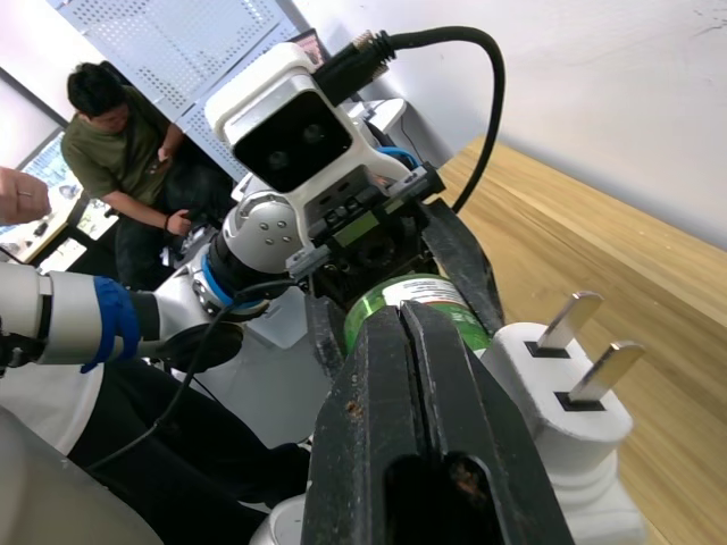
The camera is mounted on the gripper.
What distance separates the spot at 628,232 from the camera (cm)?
42 cm
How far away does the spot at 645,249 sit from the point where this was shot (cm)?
40 cm
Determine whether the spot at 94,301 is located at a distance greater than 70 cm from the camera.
No
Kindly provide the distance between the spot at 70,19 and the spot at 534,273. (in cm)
134 cm
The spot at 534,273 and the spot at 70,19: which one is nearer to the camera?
The spot at 534,273
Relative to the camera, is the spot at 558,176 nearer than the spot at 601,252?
No
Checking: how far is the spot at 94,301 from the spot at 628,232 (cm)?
46 cm
